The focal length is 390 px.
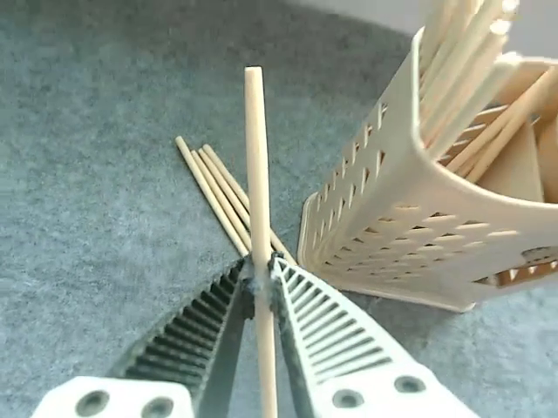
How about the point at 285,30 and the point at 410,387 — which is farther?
the point at 285,30

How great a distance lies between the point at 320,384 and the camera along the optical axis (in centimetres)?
7.6

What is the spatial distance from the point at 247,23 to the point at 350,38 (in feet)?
0.34

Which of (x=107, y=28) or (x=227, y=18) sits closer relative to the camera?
(x=107, y=28)

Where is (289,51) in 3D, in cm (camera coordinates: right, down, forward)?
(0.9, -14.5, 36.3)

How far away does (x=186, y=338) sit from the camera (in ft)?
0.29

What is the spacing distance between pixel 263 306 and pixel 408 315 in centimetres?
19.7

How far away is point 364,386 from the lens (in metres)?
0.07

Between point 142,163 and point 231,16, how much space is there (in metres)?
0.17

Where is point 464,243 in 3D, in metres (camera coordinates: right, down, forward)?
(0.091, 0.017, 0.193)

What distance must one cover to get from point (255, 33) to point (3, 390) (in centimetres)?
32.6

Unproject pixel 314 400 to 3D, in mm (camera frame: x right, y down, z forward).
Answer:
(6, 35, 72)

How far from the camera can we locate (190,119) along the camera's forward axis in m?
0.31

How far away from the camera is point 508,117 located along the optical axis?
0.632 ft

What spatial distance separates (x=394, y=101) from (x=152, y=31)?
25.0 centimetres

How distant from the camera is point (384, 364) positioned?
7.9 centimetres

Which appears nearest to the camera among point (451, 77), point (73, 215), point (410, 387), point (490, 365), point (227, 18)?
point (410, 387)

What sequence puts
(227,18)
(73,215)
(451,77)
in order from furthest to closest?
(227,18) → (73,215) → (451,77)

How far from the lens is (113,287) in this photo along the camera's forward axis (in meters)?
0.25

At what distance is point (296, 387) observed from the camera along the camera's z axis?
0.09m

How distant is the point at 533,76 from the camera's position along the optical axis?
180mm

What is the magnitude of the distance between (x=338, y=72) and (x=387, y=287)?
0.20 m

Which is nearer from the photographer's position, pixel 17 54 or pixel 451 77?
pixel 451 77
